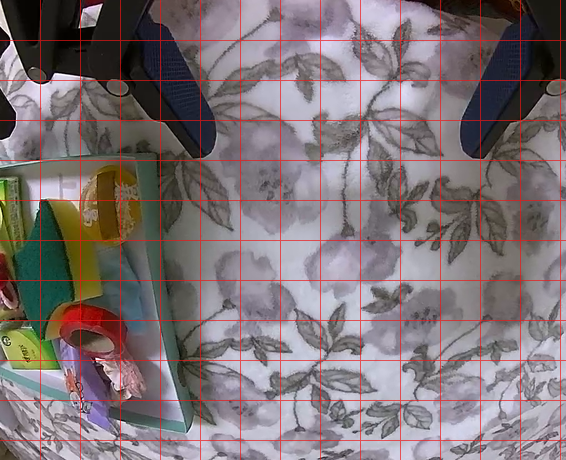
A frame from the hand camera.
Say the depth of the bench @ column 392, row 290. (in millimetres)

Depth: 223 mm.

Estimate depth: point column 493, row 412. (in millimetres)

Roughly 252 mm from the viewpoint.

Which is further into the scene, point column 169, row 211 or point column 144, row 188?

Point column 169, row 211 sits farther back.

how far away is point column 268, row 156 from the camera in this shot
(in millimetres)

It's about 202 mm away.

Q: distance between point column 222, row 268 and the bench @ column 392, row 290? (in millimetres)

The distance is about 123 mm.

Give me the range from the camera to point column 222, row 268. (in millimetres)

Looks like 227 mm.

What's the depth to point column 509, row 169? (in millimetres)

Roughly 191 mm from the viewpoint.

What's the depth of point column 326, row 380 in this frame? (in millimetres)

Close to 251 mm.

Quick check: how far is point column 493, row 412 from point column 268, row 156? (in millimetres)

Estimated: 336 mm.

